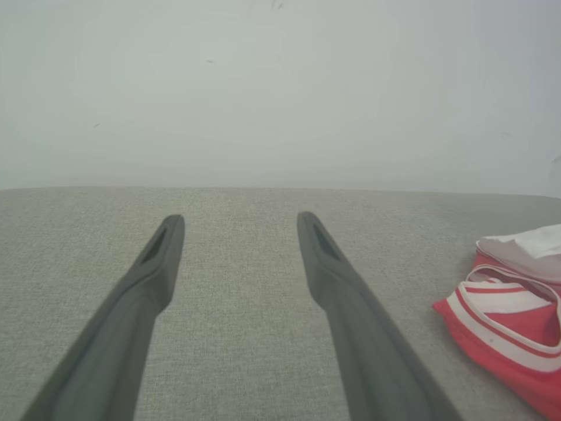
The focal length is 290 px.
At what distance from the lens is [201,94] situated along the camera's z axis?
1.623 feet

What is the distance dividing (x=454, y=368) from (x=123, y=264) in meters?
0.284

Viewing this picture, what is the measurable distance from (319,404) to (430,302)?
0.471ft

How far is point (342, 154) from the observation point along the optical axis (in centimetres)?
60.6

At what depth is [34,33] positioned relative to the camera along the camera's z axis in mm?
396

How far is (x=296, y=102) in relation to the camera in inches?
20.94

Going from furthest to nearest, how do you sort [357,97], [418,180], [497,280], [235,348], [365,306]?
[418,180]
[357,97]
[497,280]
[235,348]
[365,306]

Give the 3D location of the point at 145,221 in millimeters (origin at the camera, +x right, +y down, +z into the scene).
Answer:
(-157, 13, 321)

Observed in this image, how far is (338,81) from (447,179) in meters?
0.367

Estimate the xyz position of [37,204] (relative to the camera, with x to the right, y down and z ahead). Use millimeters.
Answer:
(-311, -7, 333)

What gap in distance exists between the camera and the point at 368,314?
0.223 feet

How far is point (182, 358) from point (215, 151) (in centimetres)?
42.5

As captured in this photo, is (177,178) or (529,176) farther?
(529,176)

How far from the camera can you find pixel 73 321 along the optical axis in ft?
0.670

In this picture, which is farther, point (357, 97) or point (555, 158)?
point (555, 158)

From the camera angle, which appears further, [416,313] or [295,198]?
[295,198]

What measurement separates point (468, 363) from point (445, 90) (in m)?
0.527

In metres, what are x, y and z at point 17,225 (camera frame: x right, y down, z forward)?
(-0.296, 0.017, 0.291)

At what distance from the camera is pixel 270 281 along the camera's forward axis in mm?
264

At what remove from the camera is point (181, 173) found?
0.566 metres

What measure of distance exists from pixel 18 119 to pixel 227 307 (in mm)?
539

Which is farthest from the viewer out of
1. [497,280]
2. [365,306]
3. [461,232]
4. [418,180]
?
[418,180]

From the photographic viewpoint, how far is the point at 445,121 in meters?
0.612
